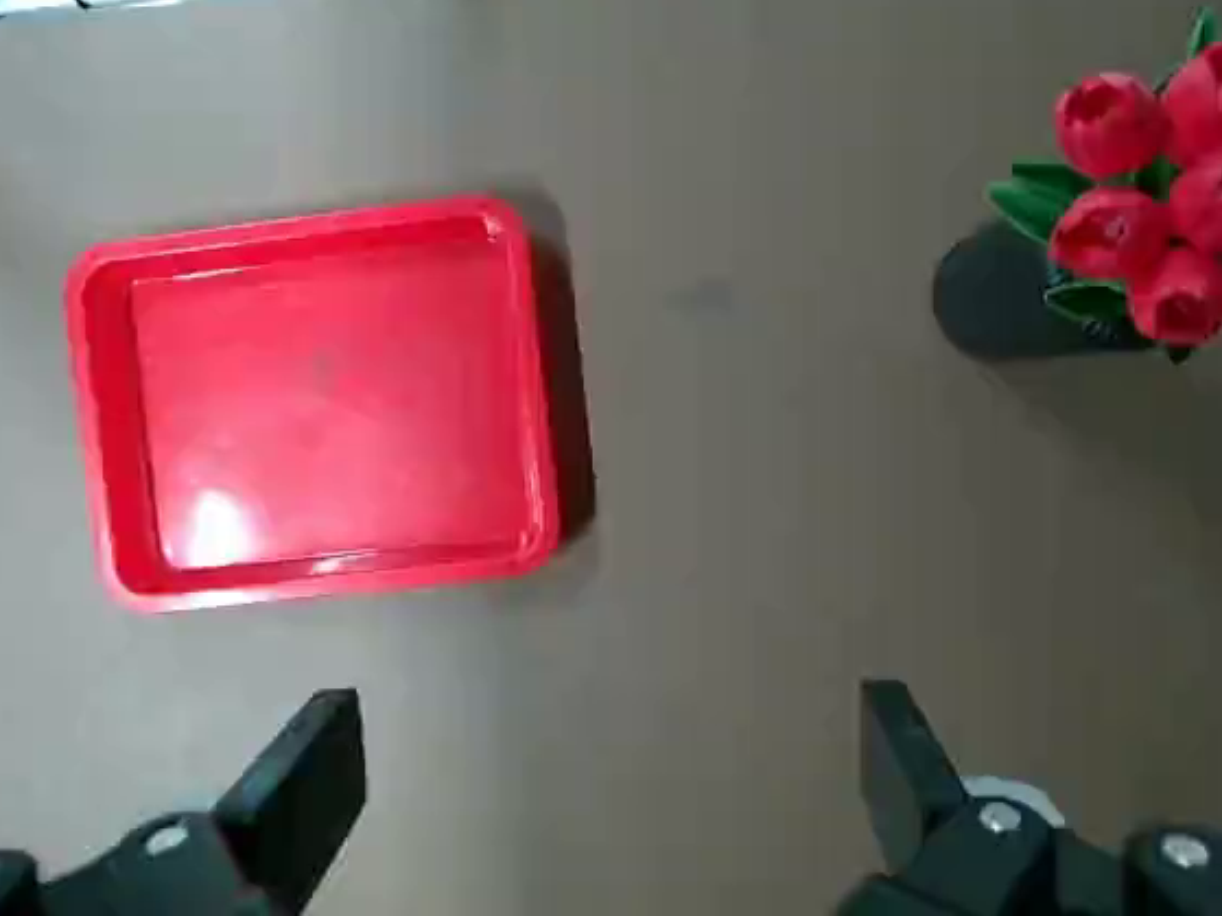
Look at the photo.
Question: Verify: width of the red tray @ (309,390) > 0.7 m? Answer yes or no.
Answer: No

